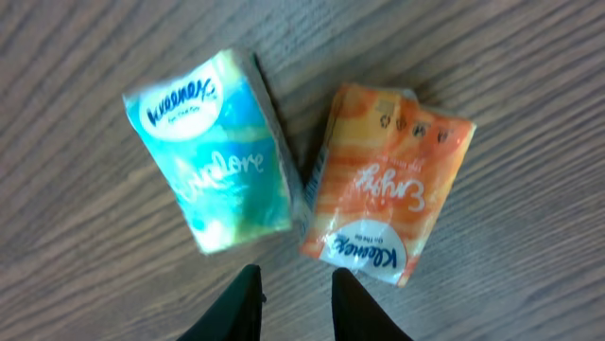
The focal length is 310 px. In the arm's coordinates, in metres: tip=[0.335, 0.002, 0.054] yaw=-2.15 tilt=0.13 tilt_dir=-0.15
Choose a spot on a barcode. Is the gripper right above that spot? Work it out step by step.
Barcode: at (312, 189)
Where the gripper would land: (304, 226)
Gap right in the image ≈ 0.004 m
Gap up in the image ≈ 0.014 m
Image right, in the arm's axes = (cos(yaw), sin(yaw)) = (cos(-2.15), sin(-2.15)) = (-0.547, -0.837)
Image up, in the arm's axes = (-sin(yaw), cos(yaw)) = (0.837, -0.547)
Move = gap right × image right + gap up × image up = 0.004 × (-0.547, -0.837) + 0.014 × (0.837, -0.547) = (0.010, -0.011) m
New position = tip + move = (0.335, 0.002) + (0.010, -0.011) = (0.345, -0.009) m
Length of the move = √(0.010² + (-0.011)²) = 0.015 m
Lined up (within 0.02 m)? 0.015 < 0.02, so yes
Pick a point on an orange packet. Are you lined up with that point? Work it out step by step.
Orange packet: at (393, 150)
Where the gripper would land: (304, 226)
Gap right in the image ≈ 0.033 m
Gap up in the image ≈ 0.034 m
Image right, in the arm's axes = (cos(yaw), sin(yaw)) = (cos(-2.15), sin(-2.15)) = (-0.547, -0.837)
Image up, in the arm's axes = (-sin(yaw), cos(yaw)) = (0.837, -0.547)
Move = gap right × image right + gap up × image up = 0.033 × (-0.547, -0.837) + 0.034 × (0.837, -0.547) = (0.010, -0.046) m
New position = tip + move = (0.335, 0.002) + (0.010, -0.046) = (0.345, -0.044) m
Length of the move = √(0.010² + (-0.046)²) = 0.047 m
Lined up (within 0.02 m)? 0.047 ≥ 0.02, so no
